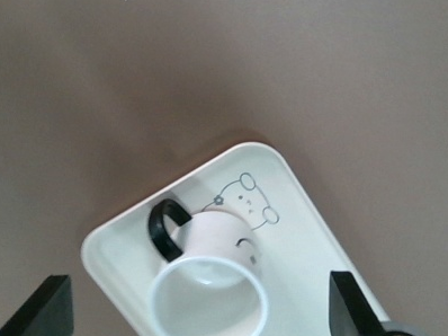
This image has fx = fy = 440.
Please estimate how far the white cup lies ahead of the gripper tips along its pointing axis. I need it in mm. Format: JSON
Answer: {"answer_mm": 242}
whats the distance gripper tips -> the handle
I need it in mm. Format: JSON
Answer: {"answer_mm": 224}
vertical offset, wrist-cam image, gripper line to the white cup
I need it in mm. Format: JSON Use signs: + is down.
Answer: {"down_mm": 132}
